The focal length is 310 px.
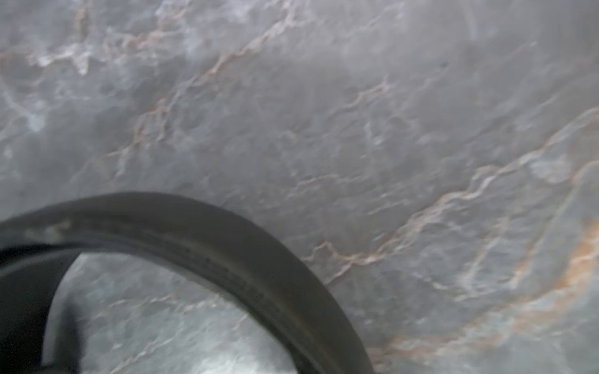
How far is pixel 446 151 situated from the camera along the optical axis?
98 millimetres

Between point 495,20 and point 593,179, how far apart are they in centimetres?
4.8

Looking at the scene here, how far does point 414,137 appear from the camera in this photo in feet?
0.333

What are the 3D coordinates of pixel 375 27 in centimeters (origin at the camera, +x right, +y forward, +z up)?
(2.5, 10.4, 4.8)

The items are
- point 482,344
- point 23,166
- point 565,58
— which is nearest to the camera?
point 565,58

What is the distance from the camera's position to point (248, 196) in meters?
0.112

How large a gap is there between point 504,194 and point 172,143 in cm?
11.1

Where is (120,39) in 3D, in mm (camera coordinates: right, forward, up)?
(-62, 116, 47)

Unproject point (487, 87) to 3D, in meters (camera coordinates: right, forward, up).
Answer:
(0.055, 0.090, 0.027)

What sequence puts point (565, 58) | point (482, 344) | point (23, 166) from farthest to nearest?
point (23, 166) → point (482, 344) → point (565, 58)

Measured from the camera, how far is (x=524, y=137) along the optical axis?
3.41 inches

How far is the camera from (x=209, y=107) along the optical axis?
0.363 ft

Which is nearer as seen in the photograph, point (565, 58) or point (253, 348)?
point (565, 58)

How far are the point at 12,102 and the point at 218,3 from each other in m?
0.088

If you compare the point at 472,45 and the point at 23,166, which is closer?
the point at 472,45

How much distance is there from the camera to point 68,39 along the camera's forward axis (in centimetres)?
12.3

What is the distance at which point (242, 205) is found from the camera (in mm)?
112

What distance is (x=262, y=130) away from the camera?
0.363ft

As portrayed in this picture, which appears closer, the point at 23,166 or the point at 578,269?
the point at 578,269

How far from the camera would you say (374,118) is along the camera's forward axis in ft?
0.347

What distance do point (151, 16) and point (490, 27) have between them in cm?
10.6

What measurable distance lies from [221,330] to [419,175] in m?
0.082

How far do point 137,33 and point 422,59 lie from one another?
9.5 cm
